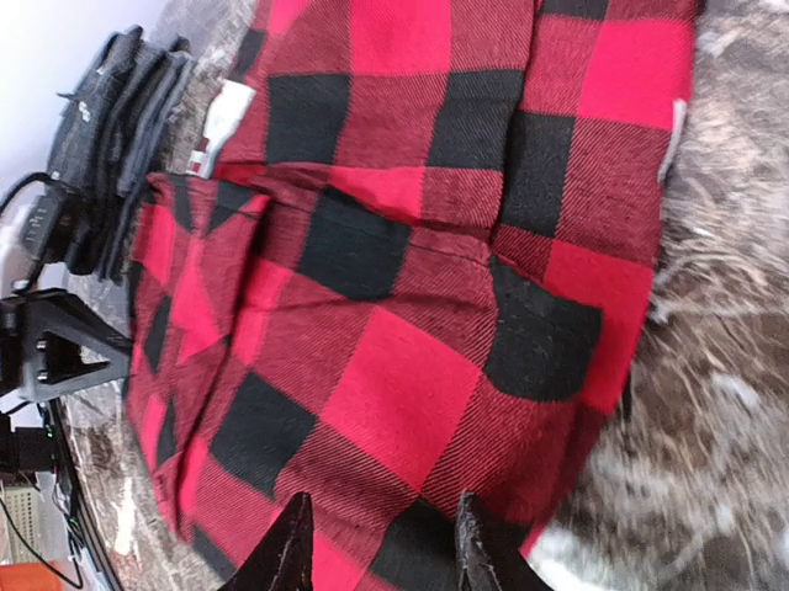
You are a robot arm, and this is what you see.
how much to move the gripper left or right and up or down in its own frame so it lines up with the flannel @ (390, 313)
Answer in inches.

The gripper should go 0.1 in right and 1.1 in up.

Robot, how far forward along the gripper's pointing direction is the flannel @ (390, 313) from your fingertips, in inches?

Around 1.9 in forward.

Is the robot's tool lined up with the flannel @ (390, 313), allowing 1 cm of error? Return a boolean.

False

